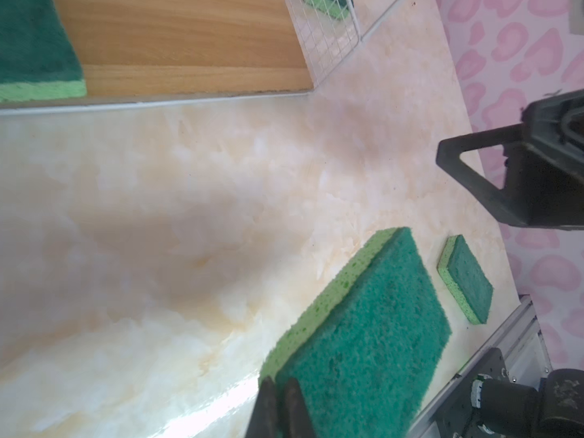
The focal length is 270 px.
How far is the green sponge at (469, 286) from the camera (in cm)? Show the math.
Actual size ~ 12.6 cm
Endpoints: (445, 245), (487, 317)
Size in pixels = sqrt((487 - 445)**2 + (317 - 245)**2) = 83 px
Distance = focal length * actual size / size in pixels = 270 * 12.6 / 83 = 41.0 cm
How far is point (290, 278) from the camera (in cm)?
26.0
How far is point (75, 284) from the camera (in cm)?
17.2
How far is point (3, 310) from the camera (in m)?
0.153
